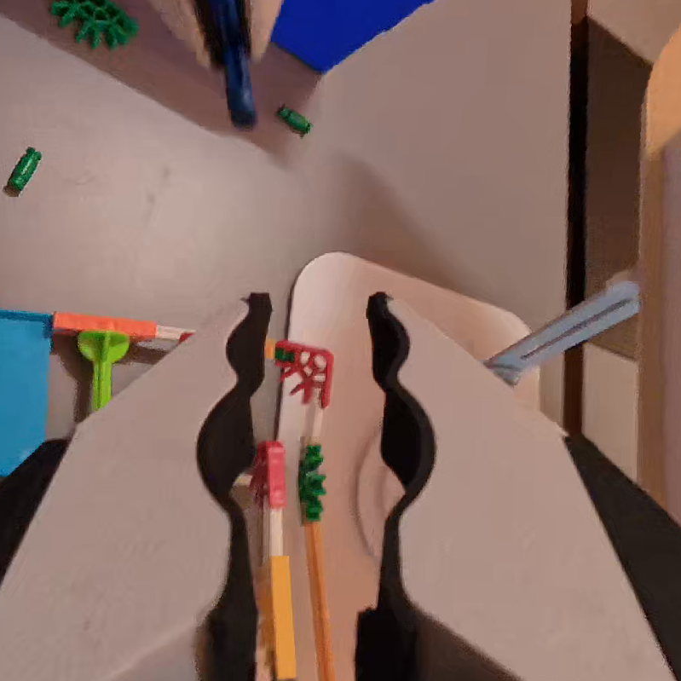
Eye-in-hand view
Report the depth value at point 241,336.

11.7 centimeters.

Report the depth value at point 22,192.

26.5 centimeters.

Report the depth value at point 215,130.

32.0 centimeters.

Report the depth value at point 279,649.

21.3 centimeters.

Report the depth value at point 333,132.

36.1 centimeters.

